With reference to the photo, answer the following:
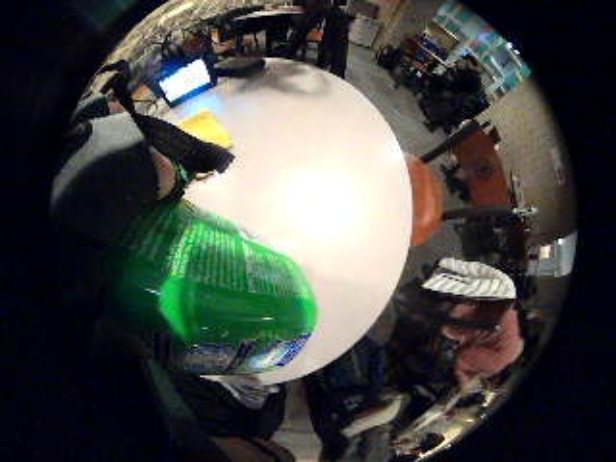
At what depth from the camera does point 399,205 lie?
0.754ft

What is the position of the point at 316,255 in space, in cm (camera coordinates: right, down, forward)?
(0.5, 4.4, 19.3)

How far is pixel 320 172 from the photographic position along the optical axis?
0.704 feet

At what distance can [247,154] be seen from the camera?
202mm

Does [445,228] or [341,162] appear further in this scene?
[445,228]

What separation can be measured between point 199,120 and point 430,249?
1737 mm

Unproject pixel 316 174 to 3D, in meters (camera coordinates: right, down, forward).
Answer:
(0.006, -0.073, 0.213)

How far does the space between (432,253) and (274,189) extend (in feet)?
5.27

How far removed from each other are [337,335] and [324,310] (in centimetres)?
4.9

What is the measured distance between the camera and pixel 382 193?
22.7cm

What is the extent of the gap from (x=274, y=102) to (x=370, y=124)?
199mm

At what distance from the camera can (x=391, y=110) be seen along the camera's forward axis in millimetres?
1152

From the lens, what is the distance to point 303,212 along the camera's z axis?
0.20 m

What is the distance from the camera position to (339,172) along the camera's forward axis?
22.0cm

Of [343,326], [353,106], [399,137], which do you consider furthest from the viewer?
[399,137]

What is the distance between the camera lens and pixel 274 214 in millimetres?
194

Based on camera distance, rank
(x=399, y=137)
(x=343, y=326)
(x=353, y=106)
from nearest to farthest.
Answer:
1. (x=343, y=326)
2. (x=353, y=106)
3. (x=399, y=137)

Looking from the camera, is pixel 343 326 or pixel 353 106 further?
pixel 353 106

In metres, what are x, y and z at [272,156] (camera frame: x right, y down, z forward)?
(-0.062, -0.101, 0.207)

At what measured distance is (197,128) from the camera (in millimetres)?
188

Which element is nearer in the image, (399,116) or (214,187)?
(214,187)

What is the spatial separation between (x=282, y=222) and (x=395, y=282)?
20.2 centimetres

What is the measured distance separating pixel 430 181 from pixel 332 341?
82.0cm
